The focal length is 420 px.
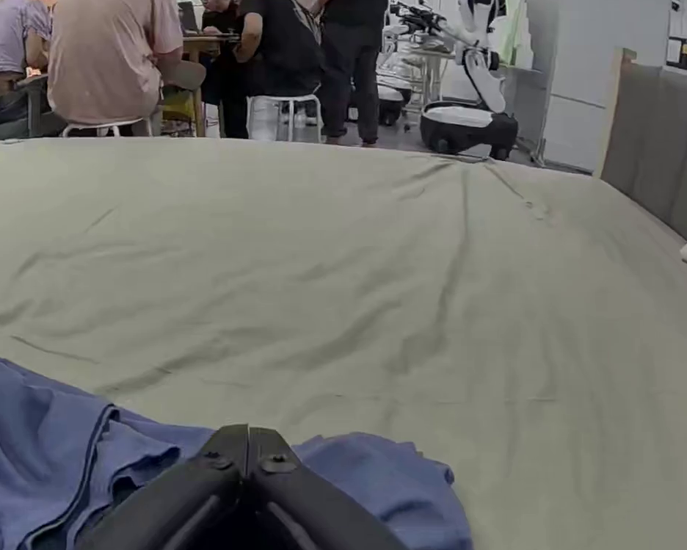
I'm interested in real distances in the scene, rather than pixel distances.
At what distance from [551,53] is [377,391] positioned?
3227mm

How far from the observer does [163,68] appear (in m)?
1.44

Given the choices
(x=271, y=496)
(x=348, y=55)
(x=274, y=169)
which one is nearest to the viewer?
(x=271, y=496)

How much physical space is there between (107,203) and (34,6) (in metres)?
1.53

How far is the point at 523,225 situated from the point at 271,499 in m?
0.71

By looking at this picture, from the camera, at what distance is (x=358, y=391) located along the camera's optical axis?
0.34m

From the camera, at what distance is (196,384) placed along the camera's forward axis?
0.32 m

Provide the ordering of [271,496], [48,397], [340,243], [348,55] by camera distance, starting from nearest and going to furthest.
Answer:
[271,496] < [48,397] < [340,243] < [348,55]

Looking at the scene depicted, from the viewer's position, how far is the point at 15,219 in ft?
1.69

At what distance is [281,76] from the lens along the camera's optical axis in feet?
6.00

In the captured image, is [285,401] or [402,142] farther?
[402,142]

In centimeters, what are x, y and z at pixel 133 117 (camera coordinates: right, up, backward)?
(-75.6, 58.0, -132.1)

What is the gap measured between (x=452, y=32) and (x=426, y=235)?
8.276ft

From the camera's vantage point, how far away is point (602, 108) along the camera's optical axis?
2643 mm

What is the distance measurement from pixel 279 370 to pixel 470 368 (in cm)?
17.6

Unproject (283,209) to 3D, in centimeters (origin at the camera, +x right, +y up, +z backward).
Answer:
(-9.2, 10.2, -64.1)

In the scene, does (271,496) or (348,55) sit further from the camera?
(348,55)

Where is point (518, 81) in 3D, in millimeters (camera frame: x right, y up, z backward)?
(1587, 1608, -3223)

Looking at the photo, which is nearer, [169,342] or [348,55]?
[169,342]

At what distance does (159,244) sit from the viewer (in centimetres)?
50.2

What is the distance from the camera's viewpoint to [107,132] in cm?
128.9

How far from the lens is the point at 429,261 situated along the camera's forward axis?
545 mm

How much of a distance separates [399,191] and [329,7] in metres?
1.74
